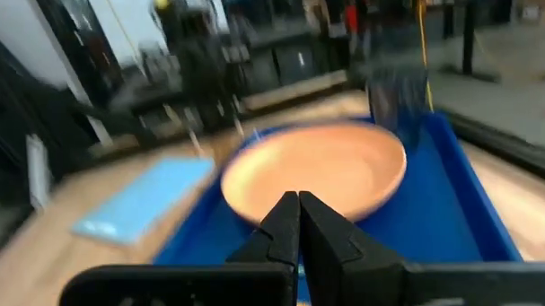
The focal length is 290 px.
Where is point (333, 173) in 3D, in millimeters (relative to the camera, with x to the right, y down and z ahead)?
(88, 30, 422)

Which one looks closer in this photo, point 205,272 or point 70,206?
point 205,272

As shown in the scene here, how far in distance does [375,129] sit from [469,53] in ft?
10.46

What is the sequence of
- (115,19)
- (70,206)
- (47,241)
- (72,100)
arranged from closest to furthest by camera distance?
1. (47,241)
2. (70,206)
3. (72,100)
4. (115,19)

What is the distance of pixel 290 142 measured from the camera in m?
0.51

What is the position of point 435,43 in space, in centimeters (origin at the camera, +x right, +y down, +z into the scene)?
(225.4, -152.0, 401.3)

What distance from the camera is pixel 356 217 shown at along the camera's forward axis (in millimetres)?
319

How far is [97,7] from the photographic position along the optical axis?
8.919 ft

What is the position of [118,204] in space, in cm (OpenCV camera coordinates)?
(-25.8, 8.6, 48.7)

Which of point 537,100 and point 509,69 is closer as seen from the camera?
point 537,100

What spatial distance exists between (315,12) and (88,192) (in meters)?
2.46

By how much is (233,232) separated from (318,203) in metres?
0.29

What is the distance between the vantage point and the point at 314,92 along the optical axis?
0.75 metres

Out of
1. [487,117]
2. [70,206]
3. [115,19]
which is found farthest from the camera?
[115,19]

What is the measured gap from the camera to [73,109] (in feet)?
1.98

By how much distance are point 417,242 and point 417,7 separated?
234.7cm

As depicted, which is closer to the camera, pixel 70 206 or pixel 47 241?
pixel 47 241

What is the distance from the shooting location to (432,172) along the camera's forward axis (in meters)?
0.38

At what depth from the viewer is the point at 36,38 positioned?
290.2 centimetres

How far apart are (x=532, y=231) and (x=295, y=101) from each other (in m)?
0.53

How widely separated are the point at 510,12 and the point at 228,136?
204.18 inches

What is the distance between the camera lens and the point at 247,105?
2.490ft

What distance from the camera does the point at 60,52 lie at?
10.091 ft
